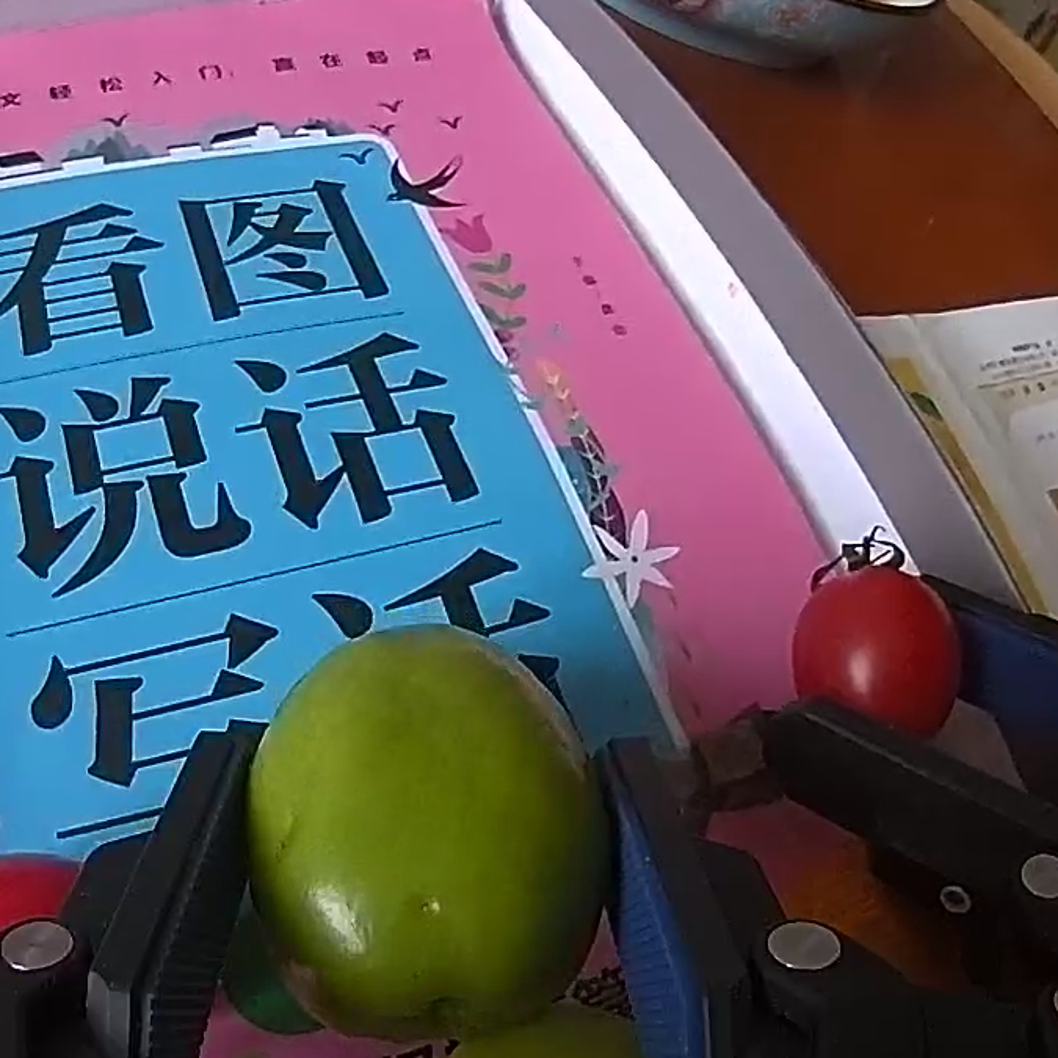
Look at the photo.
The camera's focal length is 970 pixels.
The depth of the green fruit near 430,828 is 4 in.
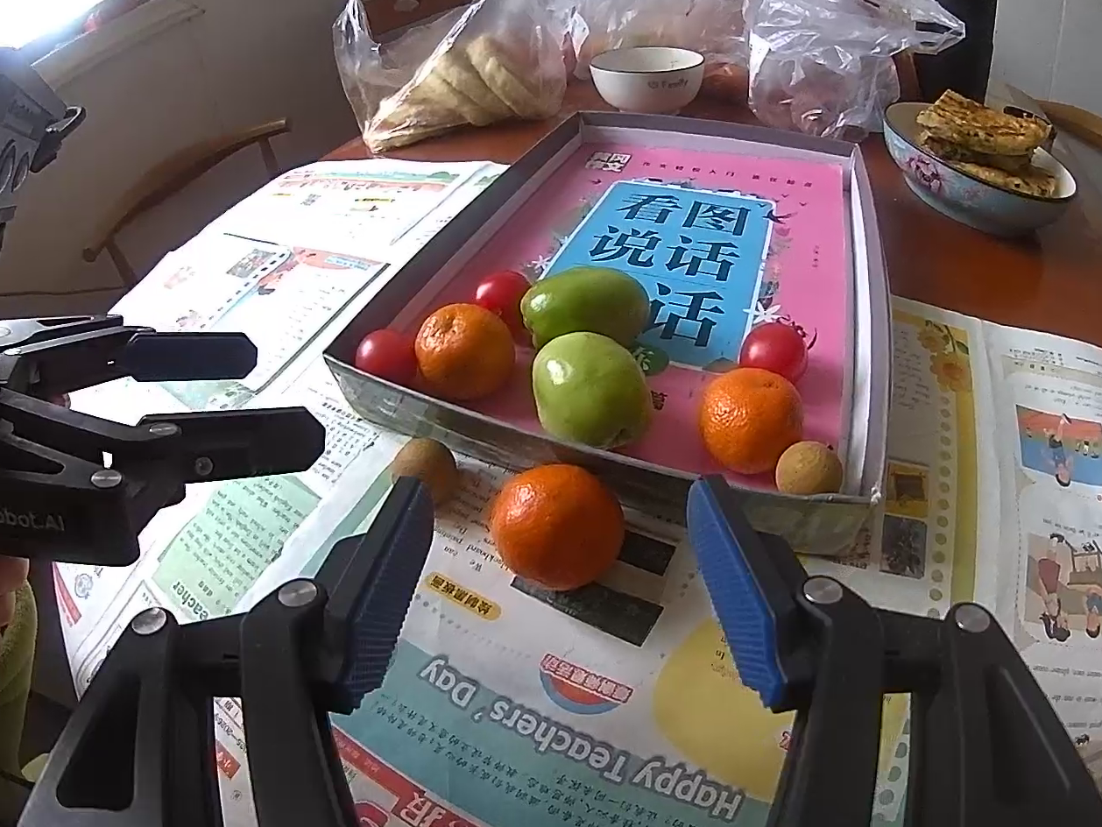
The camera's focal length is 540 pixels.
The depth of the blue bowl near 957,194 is 12 in.
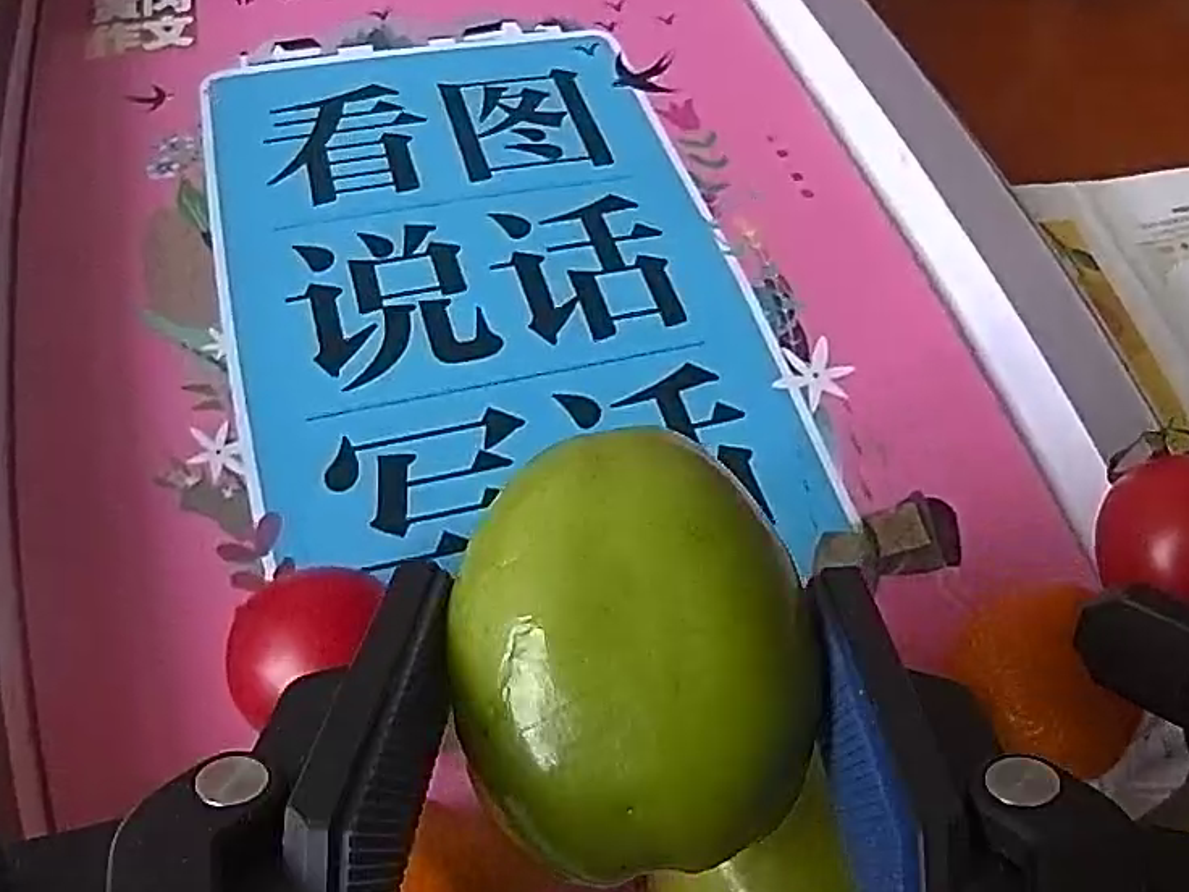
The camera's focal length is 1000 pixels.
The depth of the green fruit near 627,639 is 4 in.
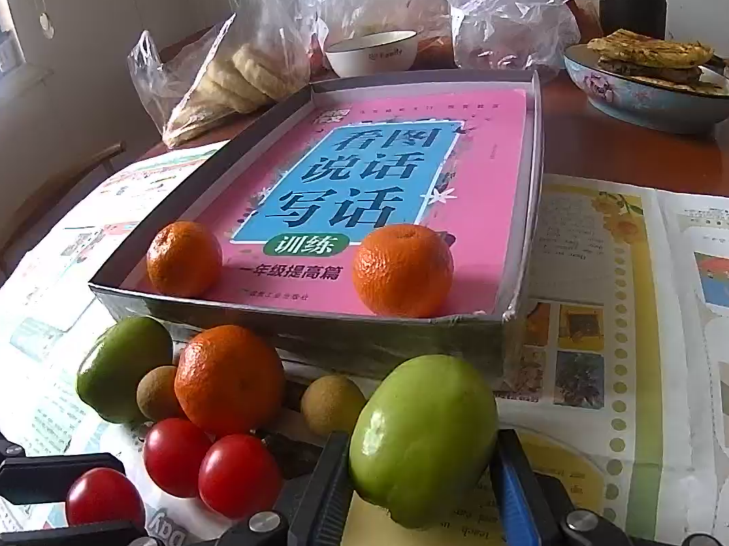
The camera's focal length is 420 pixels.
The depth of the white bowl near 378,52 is 15 in.
